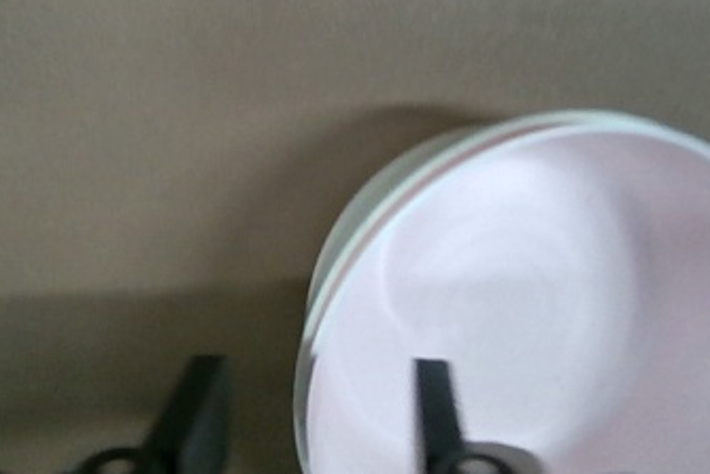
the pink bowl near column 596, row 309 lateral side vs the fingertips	Right.
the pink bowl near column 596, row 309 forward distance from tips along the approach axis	2.0 inches.
